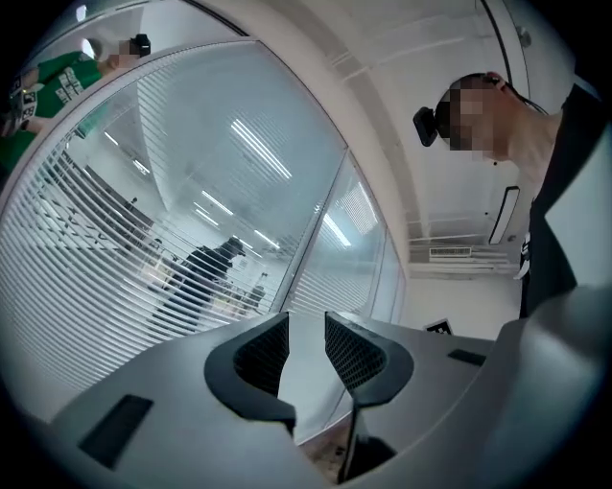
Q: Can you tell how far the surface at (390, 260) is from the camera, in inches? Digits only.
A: 65.6
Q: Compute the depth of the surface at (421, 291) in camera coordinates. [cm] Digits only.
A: 263.6
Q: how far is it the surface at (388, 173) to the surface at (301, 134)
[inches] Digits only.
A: 69.1
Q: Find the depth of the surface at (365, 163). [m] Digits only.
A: 1.184
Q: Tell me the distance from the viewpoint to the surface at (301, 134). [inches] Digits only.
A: 25.5
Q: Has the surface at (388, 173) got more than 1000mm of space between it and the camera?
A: Yes.
